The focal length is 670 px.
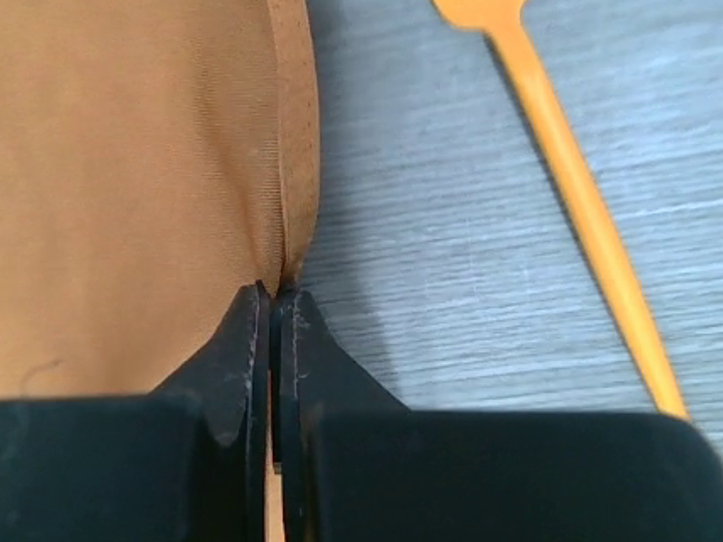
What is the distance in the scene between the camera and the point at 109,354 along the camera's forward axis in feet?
0.618

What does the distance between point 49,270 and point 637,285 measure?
0.519 ft

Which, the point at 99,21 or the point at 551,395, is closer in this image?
the point at 99,21

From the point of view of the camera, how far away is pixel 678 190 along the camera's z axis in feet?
0.562

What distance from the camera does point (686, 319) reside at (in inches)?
7.26

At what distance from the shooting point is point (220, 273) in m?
0.174

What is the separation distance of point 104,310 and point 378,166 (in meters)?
0.087

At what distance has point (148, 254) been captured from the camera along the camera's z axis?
17.5cm

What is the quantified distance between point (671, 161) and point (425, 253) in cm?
6.4

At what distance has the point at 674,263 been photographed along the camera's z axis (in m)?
0.179

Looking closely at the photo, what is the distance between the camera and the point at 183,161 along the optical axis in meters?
0.165

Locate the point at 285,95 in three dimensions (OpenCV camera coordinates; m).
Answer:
(-0.017, -0.038, 0.140)

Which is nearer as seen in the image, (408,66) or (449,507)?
(449,507)

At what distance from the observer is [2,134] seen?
0.165 meters

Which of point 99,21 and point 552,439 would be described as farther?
point 99,21

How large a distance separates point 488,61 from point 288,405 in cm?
11.1

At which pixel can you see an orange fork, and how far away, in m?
(544, 107), 0.160 m

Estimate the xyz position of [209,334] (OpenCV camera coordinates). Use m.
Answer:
(-0.042, 0.017, 0.181)
